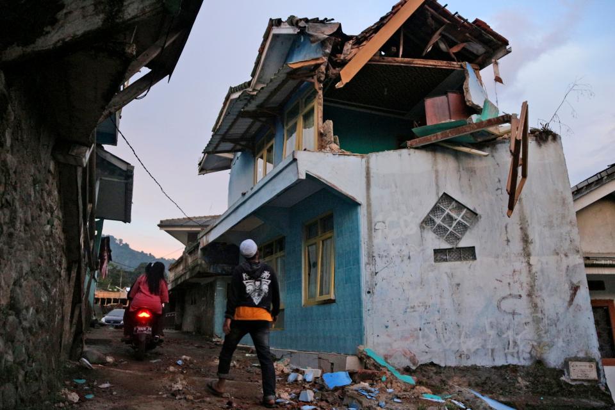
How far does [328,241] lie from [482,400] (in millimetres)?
3802

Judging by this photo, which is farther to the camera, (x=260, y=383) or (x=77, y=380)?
(x=260, y=383)

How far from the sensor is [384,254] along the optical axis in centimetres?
764

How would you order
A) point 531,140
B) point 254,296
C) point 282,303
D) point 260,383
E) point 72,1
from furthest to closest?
point 282,303 > point 531,140 > point 260,383 > point 254,296 > point 72,1

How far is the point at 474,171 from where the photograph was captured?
823cm

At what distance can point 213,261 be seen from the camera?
46.3ft

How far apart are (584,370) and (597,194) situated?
3.79 metres

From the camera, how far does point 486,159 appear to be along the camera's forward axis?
8242 mm

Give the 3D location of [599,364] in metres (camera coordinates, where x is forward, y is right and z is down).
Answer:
(7.13, 4.50, 2.46)

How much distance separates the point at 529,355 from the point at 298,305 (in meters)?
4.29

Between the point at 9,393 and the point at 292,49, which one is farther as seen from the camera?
the point at 292,49

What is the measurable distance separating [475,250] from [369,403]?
11.4ft

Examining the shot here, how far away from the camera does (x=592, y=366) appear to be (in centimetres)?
709

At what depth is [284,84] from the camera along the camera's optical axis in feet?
32.2

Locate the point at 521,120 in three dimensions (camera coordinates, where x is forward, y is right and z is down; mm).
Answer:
(7293, 3365, -1327)

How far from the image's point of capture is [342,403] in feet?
18.8

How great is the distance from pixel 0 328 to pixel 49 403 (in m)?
1.33

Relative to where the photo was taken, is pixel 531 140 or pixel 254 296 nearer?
pixel 254 296

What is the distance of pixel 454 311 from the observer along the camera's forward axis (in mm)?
7430

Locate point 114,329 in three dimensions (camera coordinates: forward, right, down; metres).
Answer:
(15.64, -6.52, 4.21)

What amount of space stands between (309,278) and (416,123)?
3796 mm

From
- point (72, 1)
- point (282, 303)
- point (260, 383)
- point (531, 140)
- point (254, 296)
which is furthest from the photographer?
point (282, 303)

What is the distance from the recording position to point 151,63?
17.2 feet
